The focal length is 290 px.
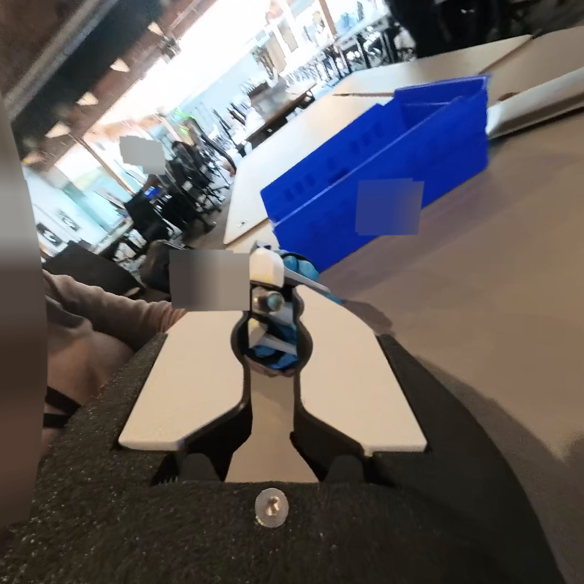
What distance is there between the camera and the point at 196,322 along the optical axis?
0.097 meters

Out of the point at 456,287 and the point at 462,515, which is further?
the point at 456,287

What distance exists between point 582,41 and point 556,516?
2.236 feet

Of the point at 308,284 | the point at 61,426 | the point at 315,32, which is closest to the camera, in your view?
the point at 308,284

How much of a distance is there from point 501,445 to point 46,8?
18.505ft

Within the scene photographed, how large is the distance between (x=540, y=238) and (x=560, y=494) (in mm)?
213

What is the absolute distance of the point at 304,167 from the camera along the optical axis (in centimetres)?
53.6

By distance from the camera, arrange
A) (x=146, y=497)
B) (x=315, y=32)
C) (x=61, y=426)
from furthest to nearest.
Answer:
1. (x=315, y=32)
2. (x=61, y=426)
3. (x=146, y=497)

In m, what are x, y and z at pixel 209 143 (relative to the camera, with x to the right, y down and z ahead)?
(-1.413, -2.470, 4.891)

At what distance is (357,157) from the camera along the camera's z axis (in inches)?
21.39

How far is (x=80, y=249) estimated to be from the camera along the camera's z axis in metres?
1.720

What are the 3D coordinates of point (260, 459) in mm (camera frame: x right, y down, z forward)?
(-31, 159, 262)

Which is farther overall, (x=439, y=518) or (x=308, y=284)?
(x=308, y=284)

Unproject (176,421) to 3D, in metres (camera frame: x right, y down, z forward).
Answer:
(-0.027, 0.030, 0.063)

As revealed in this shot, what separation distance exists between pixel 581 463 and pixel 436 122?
33.5 centimetres

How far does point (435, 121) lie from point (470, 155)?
2.93 inches

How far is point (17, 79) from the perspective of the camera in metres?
3.643

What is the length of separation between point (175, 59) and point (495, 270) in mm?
6556

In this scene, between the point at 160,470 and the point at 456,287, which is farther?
the point at 456,287

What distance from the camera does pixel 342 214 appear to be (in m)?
0.384

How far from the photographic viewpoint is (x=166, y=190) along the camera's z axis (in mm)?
4101

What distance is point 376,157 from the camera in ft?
1.154

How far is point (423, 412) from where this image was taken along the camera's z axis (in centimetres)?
6.9
